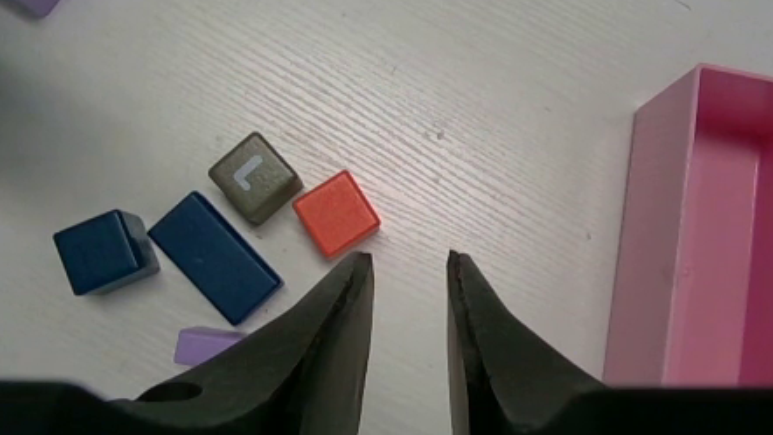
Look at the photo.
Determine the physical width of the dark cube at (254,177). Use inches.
I'd put it at 1.2 in.
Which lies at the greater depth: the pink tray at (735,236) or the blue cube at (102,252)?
The pink tray is the more distant one.
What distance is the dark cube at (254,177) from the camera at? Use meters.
0.307 m or so.
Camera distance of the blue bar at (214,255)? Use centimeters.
Somewhere near 31.4 cm.
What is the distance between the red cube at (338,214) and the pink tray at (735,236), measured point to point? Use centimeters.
Around 20.4 cm.
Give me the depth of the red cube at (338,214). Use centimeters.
Somewhere near 30.8 cm.
